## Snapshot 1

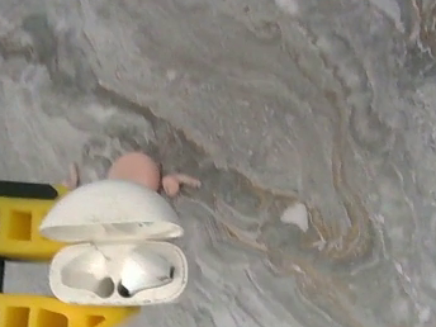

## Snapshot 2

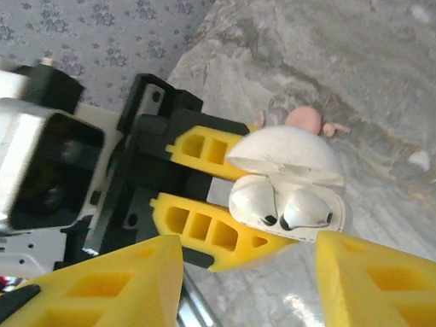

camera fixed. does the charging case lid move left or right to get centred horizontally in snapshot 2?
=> Left.
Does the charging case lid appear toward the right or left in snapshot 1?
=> Left.
